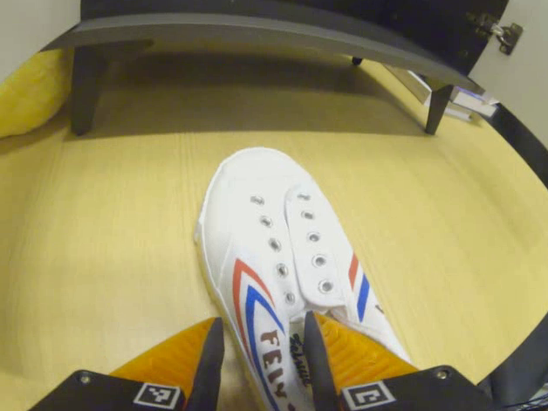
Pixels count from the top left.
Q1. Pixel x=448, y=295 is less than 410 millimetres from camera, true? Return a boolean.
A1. true

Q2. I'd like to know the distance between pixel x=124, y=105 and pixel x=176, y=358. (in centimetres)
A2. ~27.6 centimetres

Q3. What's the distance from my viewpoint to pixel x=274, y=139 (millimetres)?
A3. The depth is 272 millimetres.

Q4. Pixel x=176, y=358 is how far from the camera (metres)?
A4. 0.092 metres.

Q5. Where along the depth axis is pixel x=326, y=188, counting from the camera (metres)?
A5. Roughly 0.249 metres from the viewpoint.

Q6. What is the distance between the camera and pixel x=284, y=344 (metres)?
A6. Pixel x=284, y=344 sits about 0.122 metres away.

